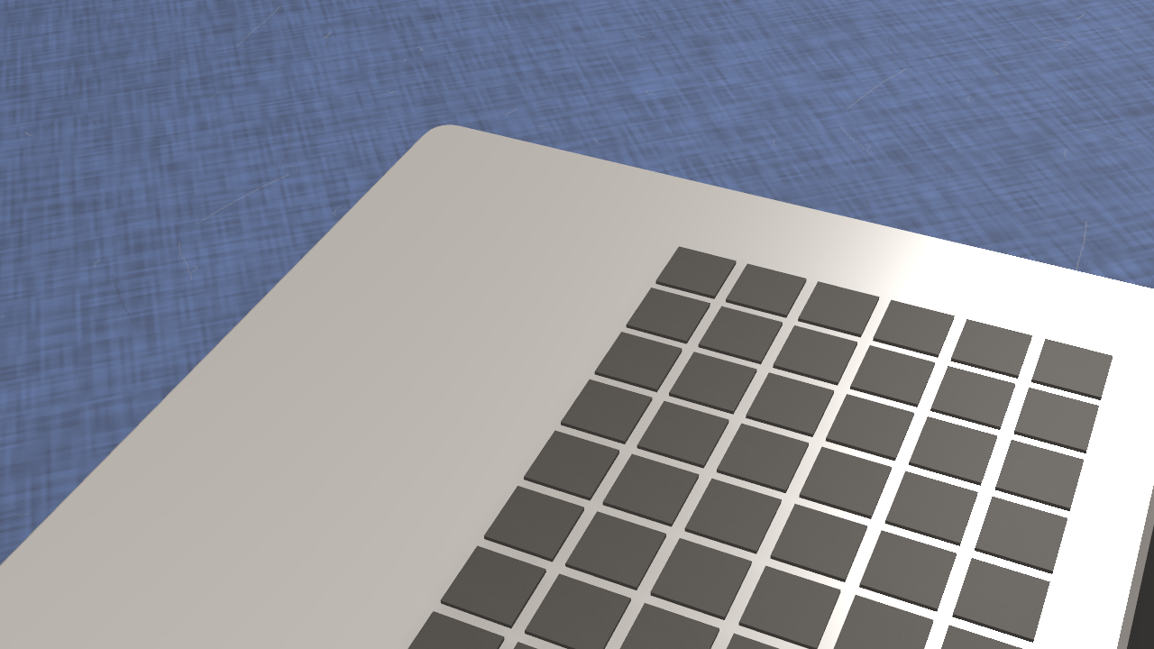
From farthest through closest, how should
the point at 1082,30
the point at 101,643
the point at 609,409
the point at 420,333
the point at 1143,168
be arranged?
the point at 1082,30 → the point at 1143,168 → the point at 420,333 → the point at 609,409 → the point at 101,643

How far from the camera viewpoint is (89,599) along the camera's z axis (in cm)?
30.3

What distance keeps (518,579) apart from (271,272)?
14.2cm

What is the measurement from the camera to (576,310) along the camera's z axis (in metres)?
0.371

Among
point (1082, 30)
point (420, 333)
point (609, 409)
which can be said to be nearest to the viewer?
point (609, 409)

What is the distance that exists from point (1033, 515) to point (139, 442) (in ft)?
0.652

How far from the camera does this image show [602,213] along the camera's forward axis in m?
0.404

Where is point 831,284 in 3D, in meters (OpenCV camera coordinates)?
(0.065, -0.010, 0.377)

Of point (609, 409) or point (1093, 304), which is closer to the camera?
point (609, 409)

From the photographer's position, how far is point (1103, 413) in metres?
0.339

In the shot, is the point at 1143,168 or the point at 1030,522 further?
the point at 1143,168

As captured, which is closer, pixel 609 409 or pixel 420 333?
pixel 609 409

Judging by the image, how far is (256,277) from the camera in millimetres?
405

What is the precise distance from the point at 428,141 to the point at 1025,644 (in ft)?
0.743

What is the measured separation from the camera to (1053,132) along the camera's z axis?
1.481 feet

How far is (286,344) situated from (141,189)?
0.343 ft

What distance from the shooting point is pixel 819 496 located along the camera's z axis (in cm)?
31.9

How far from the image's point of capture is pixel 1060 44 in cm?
49.3

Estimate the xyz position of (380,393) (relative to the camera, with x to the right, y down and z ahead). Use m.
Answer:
(-0.046, 0.016, 0.349)

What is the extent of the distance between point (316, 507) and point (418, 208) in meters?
0.113

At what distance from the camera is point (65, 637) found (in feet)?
0.969

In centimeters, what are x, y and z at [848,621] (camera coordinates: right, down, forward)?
(5.4, 5.9, 29.3)

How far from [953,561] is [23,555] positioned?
0.194m
